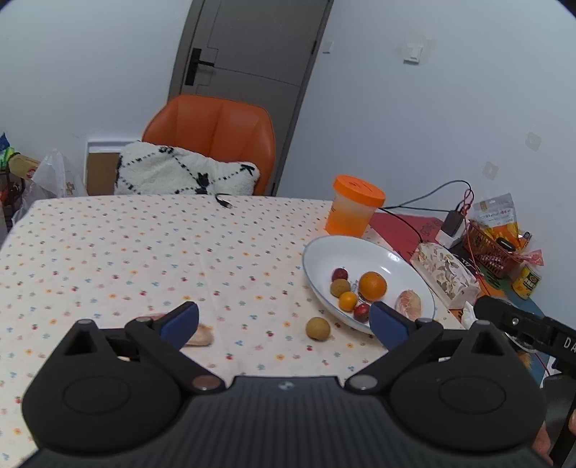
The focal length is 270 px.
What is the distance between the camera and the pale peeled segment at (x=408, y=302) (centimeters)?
33.6 centimeters.
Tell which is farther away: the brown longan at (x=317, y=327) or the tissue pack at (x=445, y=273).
Probably the tissue pack.
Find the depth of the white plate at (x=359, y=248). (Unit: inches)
I'd estimate 16.6 inches.
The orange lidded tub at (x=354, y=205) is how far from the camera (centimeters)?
It's 45.4 centimeters away.
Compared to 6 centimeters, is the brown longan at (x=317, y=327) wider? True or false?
false
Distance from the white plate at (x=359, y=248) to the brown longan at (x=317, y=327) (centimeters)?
Just about 18.9 centimeters.
